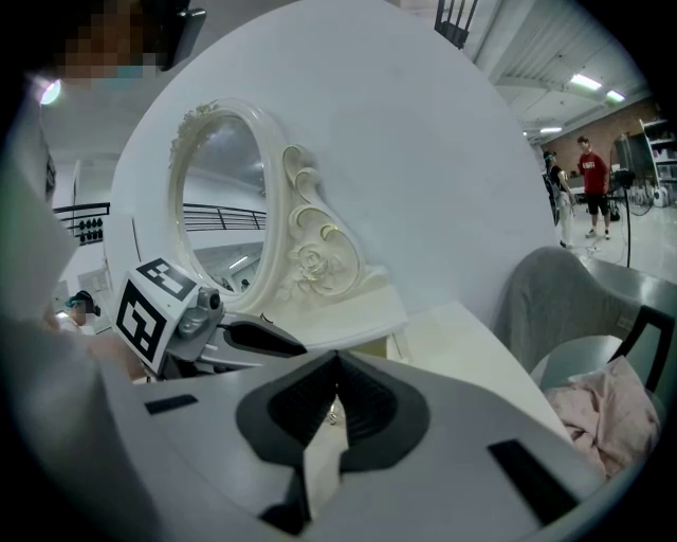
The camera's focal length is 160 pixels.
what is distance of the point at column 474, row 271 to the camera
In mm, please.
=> Approximately 279 mm
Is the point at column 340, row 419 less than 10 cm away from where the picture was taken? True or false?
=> False
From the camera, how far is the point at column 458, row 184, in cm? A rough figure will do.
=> Approximately 25 cm
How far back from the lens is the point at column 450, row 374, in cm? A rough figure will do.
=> Approximately 16 cm
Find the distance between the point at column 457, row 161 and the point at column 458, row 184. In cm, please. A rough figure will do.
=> Approximately 5 cm
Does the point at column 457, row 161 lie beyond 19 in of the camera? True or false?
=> False
